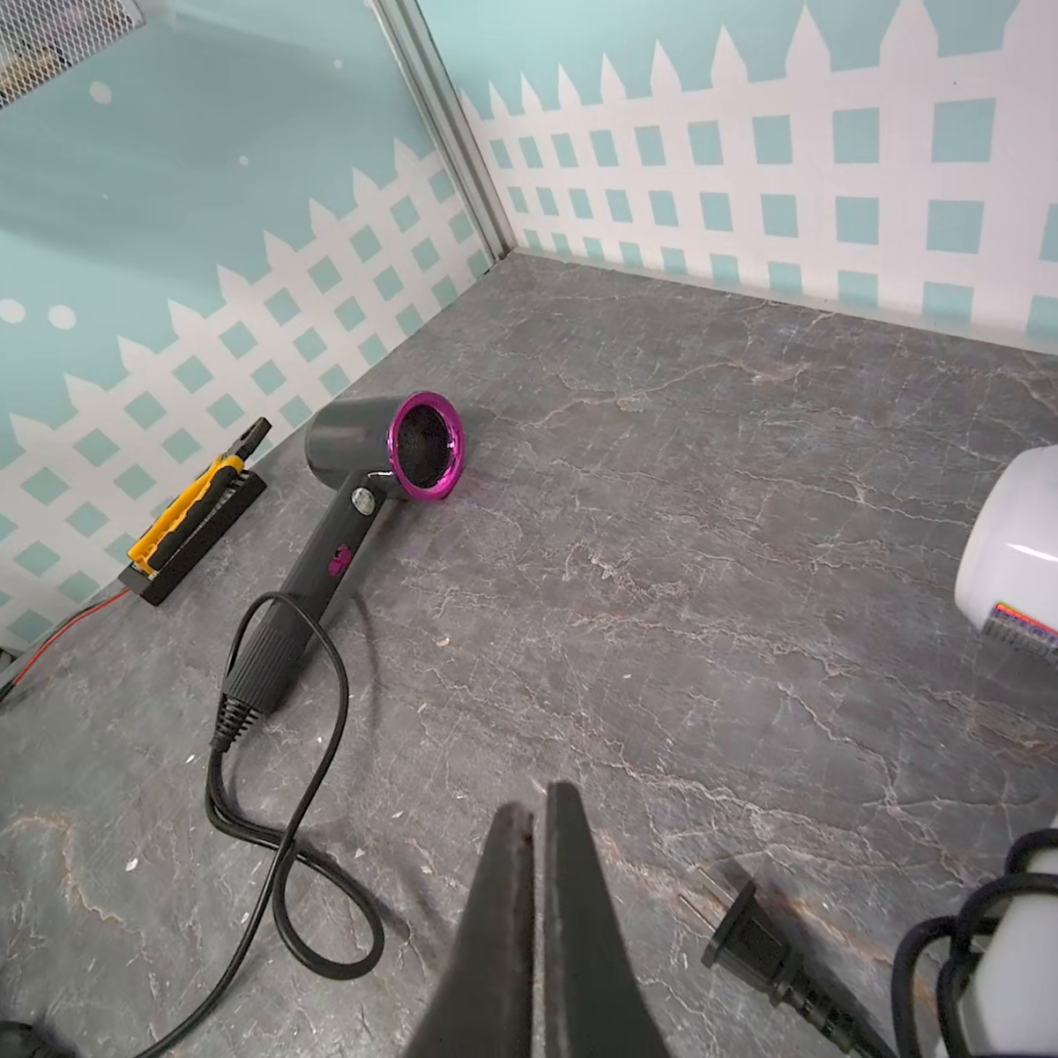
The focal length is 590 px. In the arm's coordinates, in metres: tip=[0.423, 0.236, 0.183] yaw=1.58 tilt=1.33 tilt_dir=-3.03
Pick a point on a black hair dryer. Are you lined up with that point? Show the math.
Black hair dryer: at (385, 446)
Where the gripper would land if lowered straight down: (718, 1047)
Error right in the picture ≈ -0.148 m
Error up in the picture ≈ 0.300 m
Picture right, in the arm's axes = (cos(yaw), sin(yaw)) = (cos(1.58), sin(1.58)) = (-0.009, 1.000)
Picture up, in the arm's axes = (-sin(yaw), cos(yaw)) = (-1.000, -0.009)
Move = error right · picture right + error up · picture up = -0.148 · (-0.009, 1.000) + 0.300 · (-1.000, -0.009) = (-0.299, -0.151) m
Goal = tip + move = (0.423, 0.236) + (-0.299, -0.151) = (0.124, 0.085) m
Length of the move = √((-0.299)² + (-0.151)²) = 0.335 m
Lined up (within 0.02 m)? 0.335 ≥ 0.02, so no
